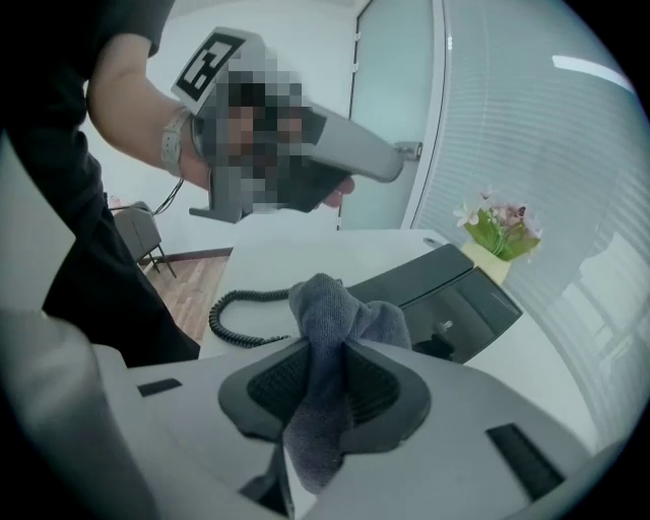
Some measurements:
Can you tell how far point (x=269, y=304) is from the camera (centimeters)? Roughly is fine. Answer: Approximately 20 cm.
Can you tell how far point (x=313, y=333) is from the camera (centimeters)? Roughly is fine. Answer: Approximately 10 cm.
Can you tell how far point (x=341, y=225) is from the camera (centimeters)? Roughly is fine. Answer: Approximately 155 cm.
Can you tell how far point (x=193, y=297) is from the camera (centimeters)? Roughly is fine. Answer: Approximately 112 cm.
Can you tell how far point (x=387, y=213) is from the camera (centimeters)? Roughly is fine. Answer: Approximately 78 cm.
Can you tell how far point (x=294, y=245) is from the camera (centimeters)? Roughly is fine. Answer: Approximately 32 cm.
